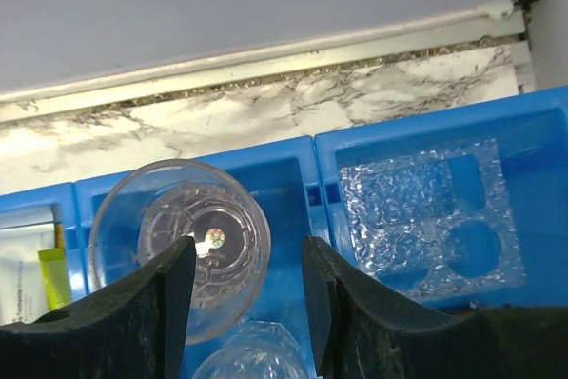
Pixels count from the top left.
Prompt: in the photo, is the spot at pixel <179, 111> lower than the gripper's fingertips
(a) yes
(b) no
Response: b

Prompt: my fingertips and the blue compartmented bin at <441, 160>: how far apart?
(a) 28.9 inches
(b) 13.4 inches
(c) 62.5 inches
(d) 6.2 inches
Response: d

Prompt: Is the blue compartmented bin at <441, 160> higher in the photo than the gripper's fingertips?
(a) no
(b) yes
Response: b

